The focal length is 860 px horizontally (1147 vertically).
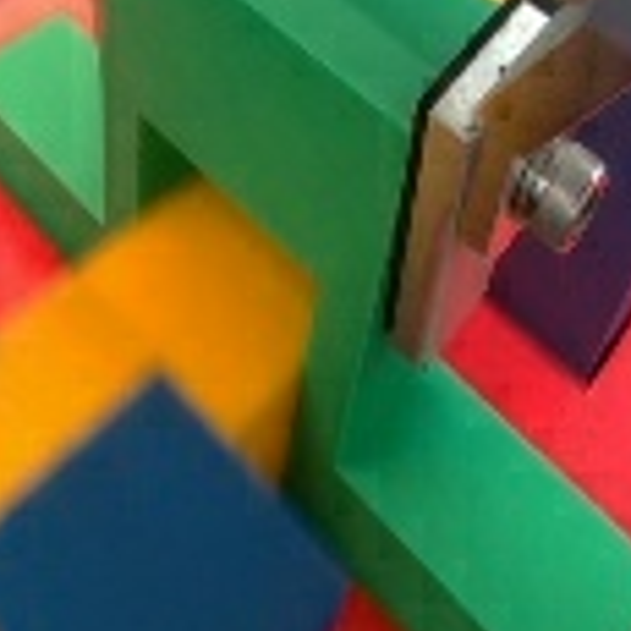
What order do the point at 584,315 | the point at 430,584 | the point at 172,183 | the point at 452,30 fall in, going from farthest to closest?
the point at 584,315, the point at 172,183, the point at 430,584, the point at 452,30

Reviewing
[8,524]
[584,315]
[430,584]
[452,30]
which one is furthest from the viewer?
[584,315]

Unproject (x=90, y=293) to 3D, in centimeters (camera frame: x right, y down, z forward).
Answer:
(-3.7, -0.3, 13.9)

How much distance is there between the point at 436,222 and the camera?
0.11 metres

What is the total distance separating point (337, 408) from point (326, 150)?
36 mm

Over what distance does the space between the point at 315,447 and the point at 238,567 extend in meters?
0.06

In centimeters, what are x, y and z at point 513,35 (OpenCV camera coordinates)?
(2.5, -2.7, 11.5)

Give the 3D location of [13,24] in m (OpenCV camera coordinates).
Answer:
(-0.080, -0.058, 0.222)

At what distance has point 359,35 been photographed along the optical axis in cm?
11.5

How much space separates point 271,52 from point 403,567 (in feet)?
0.22

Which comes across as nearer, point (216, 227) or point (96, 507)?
point (96, 507)

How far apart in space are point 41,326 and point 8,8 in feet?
0.39

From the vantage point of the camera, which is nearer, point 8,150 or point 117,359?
point 117,359

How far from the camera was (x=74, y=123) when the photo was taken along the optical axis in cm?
17.9

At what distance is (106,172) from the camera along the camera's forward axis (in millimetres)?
158

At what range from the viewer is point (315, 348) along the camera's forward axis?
136 mm

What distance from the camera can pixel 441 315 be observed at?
0.12 m

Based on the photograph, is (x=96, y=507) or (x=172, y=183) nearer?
(x=96, y=507)

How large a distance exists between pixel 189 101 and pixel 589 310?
3.88 inches

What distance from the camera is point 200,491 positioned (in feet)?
0.30

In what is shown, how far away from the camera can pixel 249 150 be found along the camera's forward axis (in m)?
0.13

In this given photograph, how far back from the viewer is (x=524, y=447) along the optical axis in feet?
0.51

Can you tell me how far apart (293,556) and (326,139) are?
0.04 m
